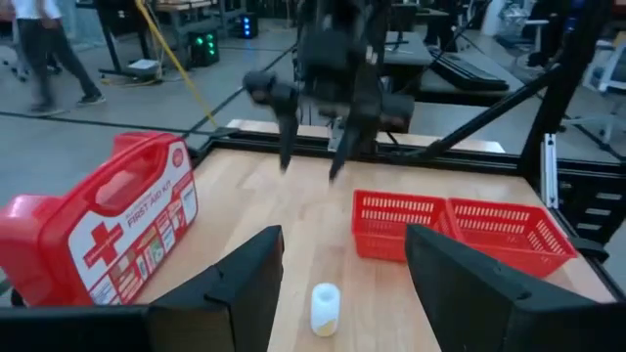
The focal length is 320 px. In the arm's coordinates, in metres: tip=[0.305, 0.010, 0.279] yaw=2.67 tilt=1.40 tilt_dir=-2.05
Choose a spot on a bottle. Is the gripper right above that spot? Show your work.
Bottle: at (325, 308)
Going straight down, the gripper lands: below the picture
Error right in the picture ≈ 0.008 m
Error up in the picture ≈ 0.150 m
Picture right, in the arm's axes = (cos(yaw), sin(yaw)) = (cos(2.67), sin(2.67)) = (-0.891, 0.454)
Picture up, in the arm's axes = (-sin(yaw), cos(yaw)) = (-0.454, -0.891)
Move = error right · picture right + error up · picture up = 0.008 · (-0.891, 0.454) + 0.150 · (-0.454, -0.891) = (-0.075, -0.130) m
New position = tip + move = (0.305, 0.010) + (-0.075, -0.130) = (0.230, -0.120) m
Length of the move = √((-0.075)² + (-0.130)²) = 0.150 m
Lined up (within 0.02 m)? 0.150 ≥ 0.02, so no
